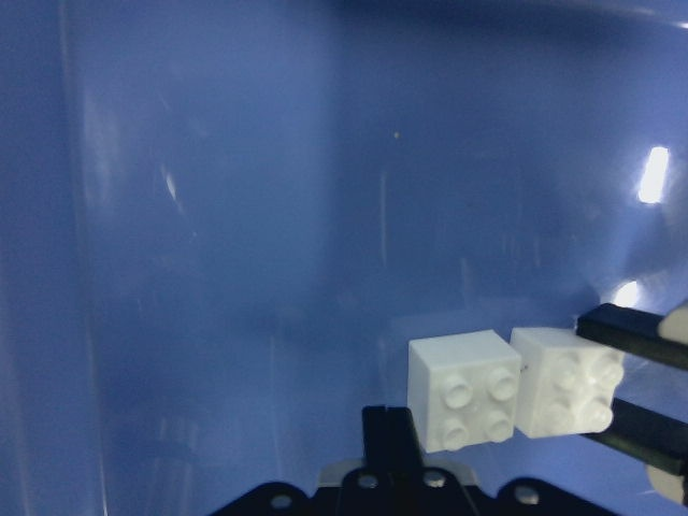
Give me the range from the camera to the surface at <208, 489>. [inches] Reply in plain English. Looking through the camera, the surface at <208, 489> is about 6.7 inches away.
Compute the depth of the surface at <294, 291> in camera coordinates. [inches] Reply in plain English. The surface at <294, 291> is at a depth of 6.1 inches.
Depth check: which is nearer the camera, the surface at <596, 479> or the surface at <672, 42>? Reply in plain English. Out of the surface at <596, 479> and the surface at <672, 42>, closest to the camera is the surface at <672, 42>.
Quick check: how far is the surface at <596, 479> from the surface at <294, 291> (inches)? Reply in plain English. The surface at <596, 479> and the surface at <294, 291> are 6.4 inches apart.
I need to know which is nearer the camera, the surface at <639, 67> or the surface at <200, 87>. Reply in plain English. Looking at the surface at <639, 67> and the surface at <200, 87>, the camera sits closer to the surface at <200, 87>.
If I'm looking through this camera, how far away is the surface at <172, 194> (inches)? Reply in plain English. In this image, the depth of the surface at <172, 194> is roughly 5.4 inches.
